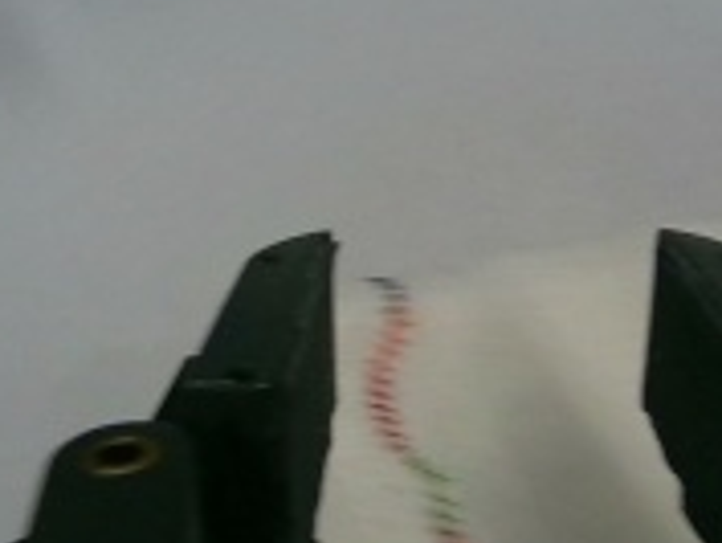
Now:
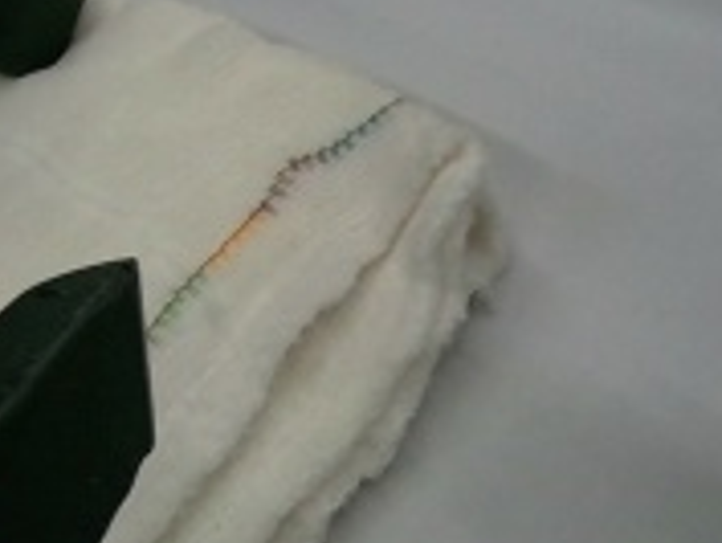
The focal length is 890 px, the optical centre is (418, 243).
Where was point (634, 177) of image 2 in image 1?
out of view
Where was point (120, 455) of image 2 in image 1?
on the gripper
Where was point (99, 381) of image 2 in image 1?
on the gripper
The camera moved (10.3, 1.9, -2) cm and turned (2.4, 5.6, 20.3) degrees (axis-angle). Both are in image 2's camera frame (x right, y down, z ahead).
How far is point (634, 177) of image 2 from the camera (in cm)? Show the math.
In image 1: out of view, so can't triangulate
Estimated depth ≈ 15.9 cm
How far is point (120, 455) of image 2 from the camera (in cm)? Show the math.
In image 1: it moves with the camera, so can't triangulate
Estimated depth ≈ 8.7 cm
